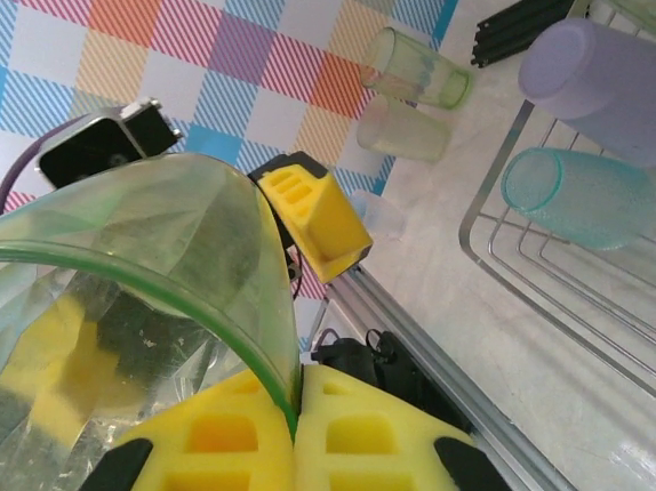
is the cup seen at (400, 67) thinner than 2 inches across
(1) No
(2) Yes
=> (1) No
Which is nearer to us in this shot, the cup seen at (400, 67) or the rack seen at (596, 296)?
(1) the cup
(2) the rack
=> (2) the rack
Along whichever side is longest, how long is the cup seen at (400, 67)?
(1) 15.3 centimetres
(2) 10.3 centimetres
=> (1) 15.3 centimetres
